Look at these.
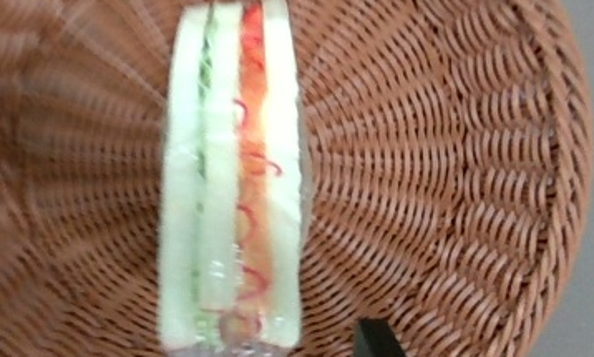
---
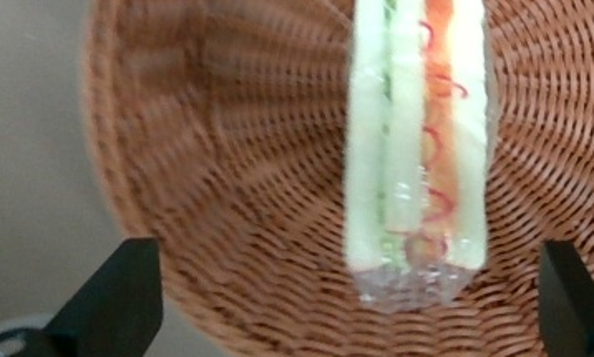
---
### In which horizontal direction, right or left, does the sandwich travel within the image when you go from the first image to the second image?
right

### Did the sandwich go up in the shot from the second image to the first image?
no

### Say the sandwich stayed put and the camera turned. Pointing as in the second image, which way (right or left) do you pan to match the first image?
right

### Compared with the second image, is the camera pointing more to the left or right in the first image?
right

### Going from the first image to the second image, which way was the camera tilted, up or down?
down

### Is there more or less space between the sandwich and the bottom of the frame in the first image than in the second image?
less

